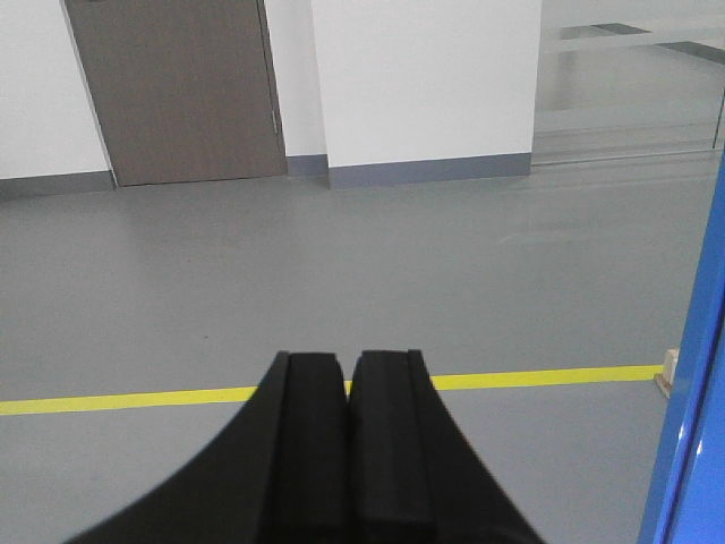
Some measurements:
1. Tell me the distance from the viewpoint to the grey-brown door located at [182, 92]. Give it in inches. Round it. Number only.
107
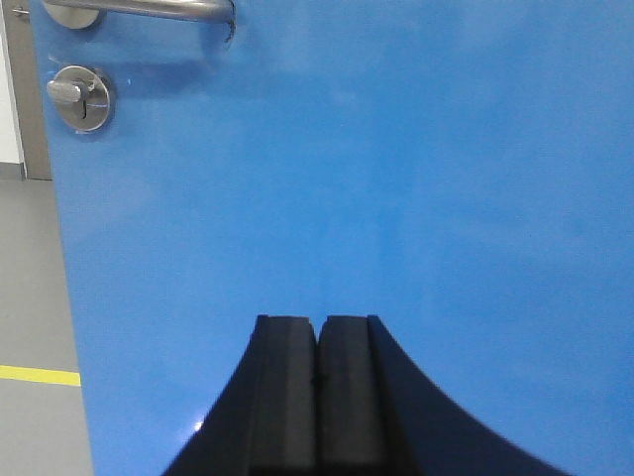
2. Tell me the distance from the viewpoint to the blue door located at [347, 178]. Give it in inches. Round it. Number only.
16
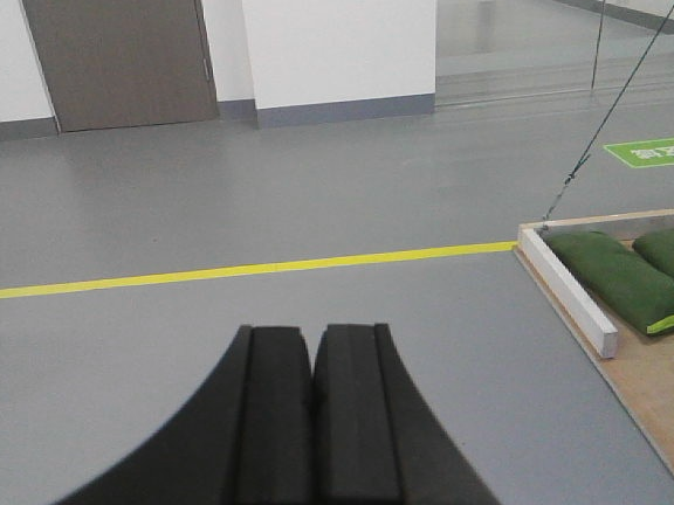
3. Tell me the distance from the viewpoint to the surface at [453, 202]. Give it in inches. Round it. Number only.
83
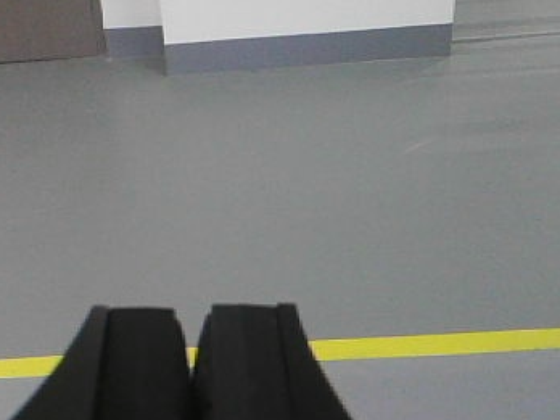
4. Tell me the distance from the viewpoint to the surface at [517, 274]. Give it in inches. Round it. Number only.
64
